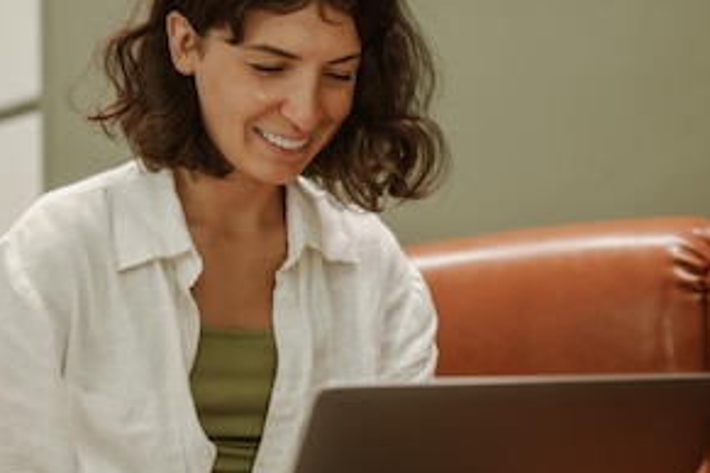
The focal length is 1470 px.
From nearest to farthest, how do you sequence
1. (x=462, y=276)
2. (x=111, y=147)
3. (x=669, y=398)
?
1. (x=669, y=398)
2. (x=462, y=276)
3. (x=111, y=147)

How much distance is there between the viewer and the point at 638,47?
2142 mm

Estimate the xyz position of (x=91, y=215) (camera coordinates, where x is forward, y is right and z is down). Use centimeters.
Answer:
(140, -25, -2)

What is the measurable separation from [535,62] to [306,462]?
1.44 m

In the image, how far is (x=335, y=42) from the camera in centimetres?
142

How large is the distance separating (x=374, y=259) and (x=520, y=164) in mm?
746

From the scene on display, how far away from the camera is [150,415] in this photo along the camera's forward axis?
1344 mm

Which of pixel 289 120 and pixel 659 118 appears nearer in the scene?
pixel 289 120

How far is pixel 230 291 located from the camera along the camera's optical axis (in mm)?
1488

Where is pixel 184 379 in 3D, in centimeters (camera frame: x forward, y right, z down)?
(137, -16, 13)

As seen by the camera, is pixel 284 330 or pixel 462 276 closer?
pixel 284 330

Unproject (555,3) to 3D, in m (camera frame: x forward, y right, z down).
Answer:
(2.25, 0.30, -0.35)

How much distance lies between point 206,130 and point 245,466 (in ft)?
1.15

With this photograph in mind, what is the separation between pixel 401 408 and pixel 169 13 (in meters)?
0.68

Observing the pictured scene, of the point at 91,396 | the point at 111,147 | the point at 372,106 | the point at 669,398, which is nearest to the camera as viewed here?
the point at 669,398

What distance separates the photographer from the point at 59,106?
121 inches

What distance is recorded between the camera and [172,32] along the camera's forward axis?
148cm

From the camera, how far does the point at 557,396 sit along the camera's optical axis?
39.4 inches

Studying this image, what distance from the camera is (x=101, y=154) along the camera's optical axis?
2937 millimetres

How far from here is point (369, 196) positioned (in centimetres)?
162

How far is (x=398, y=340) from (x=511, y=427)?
0.57 meters

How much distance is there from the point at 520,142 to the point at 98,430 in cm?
112
